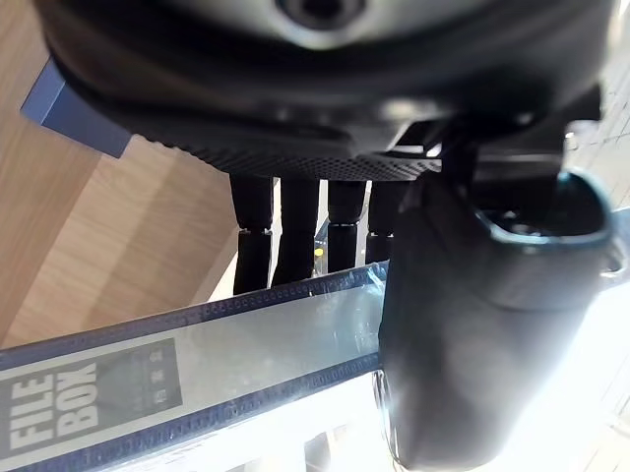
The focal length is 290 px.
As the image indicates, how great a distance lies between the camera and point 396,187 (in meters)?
0.109

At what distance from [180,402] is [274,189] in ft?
0.284

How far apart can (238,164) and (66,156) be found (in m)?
0.688

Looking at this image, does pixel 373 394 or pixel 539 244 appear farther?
pixel 373 394

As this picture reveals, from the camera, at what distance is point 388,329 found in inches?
2.60

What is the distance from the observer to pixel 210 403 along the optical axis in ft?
0.251

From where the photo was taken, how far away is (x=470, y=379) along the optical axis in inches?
2.15

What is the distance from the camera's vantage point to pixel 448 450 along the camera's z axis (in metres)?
0.065

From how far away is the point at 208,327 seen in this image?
0.281ft

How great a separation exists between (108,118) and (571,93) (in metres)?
0.077

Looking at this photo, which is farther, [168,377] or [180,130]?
[168,377]

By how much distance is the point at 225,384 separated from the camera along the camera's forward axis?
0.079 m

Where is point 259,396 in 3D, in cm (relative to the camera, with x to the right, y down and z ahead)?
(-1.8, 3.8, 7.8)

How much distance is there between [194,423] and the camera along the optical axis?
7.4cm

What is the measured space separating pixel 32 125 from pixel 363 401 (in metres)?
0.645

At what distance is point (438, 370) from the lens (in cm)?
5.7

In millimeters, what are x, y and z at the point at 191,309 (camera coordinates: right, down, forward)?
(-41, 17, 88)

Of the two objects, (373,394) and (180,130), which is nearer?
(180,130)

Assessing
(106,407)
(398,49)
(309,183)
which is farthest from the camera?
(309,183)

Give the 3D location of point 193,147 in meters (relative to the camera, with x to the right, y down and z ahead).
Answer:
(-0.028, -0.022, 0.061)

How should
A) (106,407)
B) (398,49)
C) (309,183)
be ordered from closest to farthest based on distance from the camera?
1. (398,49)
2. (106,407)
3. (309,183)

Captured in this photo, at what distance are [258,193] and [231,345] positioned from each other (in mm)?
63

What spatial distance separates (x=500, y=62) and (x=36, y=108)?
621 millimetres
